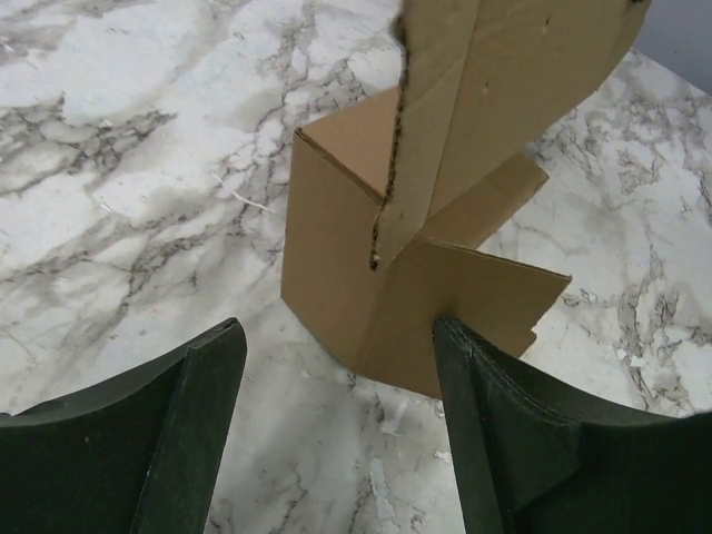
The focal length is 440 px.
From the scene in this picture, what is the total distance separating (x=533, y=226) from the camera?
0.296 metres

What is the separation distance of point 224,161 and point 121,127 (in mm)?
57

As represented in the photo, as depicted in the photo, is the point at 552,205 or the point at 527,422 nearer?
the point at 527,422

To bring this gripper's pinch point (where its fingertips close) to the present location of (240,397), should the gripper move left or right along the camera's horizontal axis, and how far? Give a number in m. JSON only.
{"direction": "left", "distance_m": 0.042}

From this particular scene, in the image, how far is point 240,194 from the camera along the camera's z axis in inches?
9.28

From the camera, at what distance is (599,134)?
40.0 centimetres

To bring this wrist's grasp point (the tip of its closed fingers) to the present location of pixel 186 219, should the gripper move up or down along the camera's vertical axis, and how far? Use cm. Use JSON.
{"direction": "up", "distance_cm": 4.5}

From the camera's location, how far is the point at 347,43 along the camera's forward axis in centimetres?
35.4

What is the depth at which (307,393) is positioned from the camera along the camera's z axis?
187mm

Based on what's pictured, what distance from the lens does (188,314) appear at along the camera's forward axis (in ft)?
0.626

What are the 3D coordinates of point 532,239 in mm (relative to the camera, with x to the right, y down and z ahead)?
(114, -22, 288)

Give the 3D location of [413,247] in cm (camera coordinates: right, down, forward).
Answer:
(1.6, -0.8, 13.1)

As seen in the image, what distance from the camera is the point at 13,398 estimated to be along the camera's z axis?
0.154 m

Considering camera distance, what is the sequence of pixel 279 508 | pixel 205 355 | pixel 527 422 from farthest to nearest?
pixel 279 508 → pixel 205 355 → pixel 527 422

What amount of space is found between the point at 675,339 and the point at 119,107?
36.6 cm

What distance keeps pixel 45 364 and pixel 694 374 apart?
342 mm

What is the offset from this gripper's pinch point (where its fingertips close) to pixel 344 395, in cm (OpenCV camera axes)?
(0.0, 3.5, 4.2)

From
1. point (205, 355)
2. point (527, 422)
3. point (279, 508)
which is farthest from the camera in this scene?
point (279, 508)

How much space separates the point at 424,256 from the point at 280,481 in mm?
103

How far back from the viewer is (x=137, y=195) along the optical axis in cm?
21.6

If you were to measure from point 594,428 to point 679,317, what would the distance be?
304 mm

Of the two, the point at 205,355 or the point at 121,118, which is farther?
the point at 121,118

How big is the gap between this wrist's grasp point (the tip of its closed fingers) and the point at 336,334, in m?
0.036

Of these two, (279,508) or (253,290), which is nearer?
(279,508)

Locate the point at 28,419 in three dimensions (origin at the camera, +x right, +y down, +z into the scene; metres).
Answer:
(-0.049, 0.022, 0.064)

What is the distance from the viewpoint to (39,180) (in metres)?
0.204

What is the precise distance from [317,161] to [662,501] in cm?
11.9
